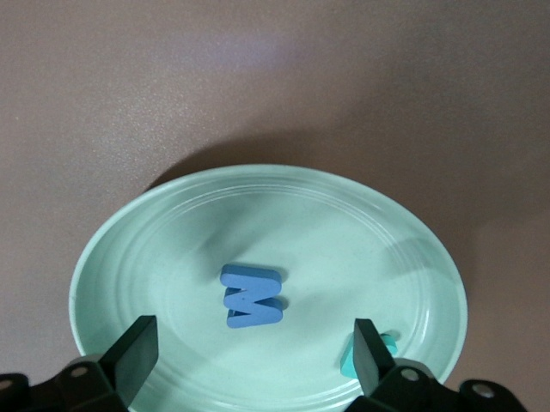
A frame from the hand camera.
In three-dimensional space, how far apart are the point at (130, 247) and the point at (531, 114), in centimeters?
19.4 centimeters
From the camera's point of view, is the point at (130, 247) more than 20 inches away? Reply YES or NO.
NO
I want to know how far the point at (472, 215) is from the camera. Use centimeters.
16.4 centimeters
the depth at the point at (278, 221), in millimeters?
164 millimeters
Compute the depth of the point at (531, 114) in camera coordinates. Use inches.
5.6 inches
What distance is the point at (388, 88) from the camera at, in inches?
5.5 inches
